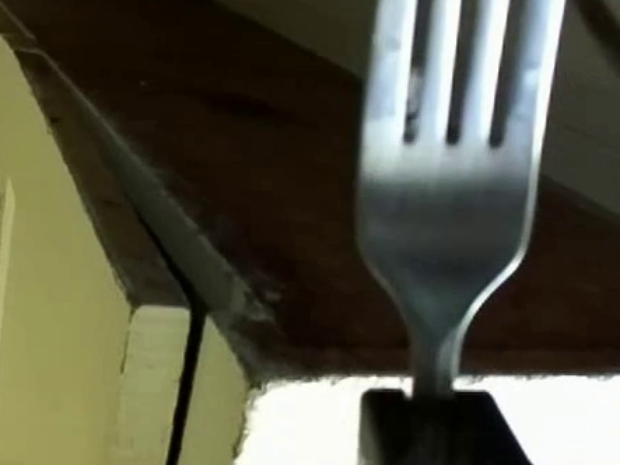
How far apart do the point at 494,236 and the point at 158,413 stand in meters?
0.213

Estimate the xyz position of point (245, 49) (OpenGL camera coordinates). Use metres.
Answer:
(-0.054, 0.148, -0.861)

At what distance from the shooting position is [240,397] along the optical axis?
30.5 centimetres

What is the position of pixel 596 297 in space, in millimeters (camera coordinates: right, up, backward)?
(120, -28, -442)

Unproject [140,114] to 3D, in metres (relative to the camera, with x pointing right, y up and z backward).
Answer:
(-0.095, 0.065, -0.574)

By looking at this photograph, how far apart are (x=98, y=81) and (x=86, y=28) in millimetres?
180

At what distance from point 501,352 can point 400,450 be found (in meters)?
0.223

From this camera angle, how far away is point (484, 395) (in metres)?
0.160

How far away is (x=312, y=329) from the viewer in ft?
1.112

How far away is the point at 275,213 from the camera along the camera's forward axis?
453 millimetres

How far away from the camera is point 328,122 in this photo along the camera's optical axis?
656 millimetres

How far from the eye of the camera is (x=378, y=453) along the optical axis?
0.148 m

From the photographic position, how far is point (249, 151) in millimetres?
544

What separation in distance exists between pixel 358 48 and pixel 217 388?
1.889 ft

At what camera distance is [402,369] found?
32.5 cm

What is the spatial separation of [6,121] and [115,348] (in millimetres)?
358

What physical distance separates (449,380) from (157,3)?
0.891 m

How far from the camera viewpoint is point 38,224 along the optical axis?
0.536 m
